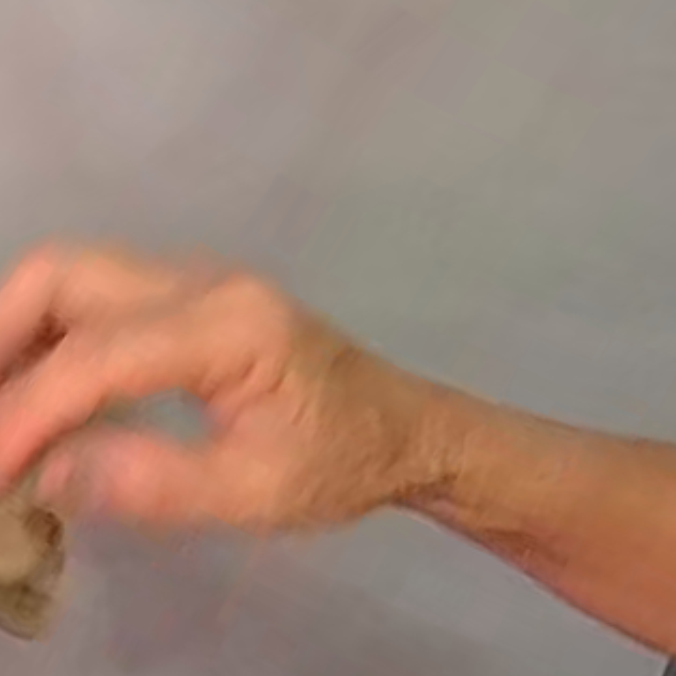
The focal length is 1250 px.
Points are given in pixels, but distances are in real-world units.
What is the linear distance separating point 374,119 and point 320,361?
0.165 meters

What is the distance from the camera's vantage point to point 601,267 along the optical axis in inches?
23.48

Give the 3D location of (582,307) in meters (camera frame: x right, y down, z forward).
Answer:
(0.115, -0.015, 0.600)

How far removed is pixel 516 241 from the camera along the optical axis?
552 mm

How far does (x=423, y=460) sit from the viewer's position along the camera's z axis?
336 mm

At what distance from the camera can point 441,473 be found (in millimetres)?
340

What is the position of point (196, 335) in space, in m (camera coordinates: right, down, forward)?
(-0.034, -0.001, 0.300)

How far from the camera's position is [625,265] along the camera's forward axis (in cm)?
60.3

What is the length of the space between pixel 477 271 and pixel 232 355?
0.261m

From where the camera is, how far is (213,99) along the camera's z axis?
1.291ft

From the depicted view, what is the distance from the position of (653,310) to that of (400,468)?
331mm

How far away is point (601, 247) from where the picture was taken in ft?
1.936

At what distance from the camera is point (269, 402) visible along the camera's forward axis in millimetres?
308

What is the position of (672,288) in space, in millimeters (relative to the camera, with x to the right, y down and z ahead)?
(164, -25, 626)

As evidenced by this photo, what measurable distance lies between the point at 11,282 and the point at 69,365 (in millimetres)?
27

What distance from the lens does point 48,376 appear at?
0.973 ft
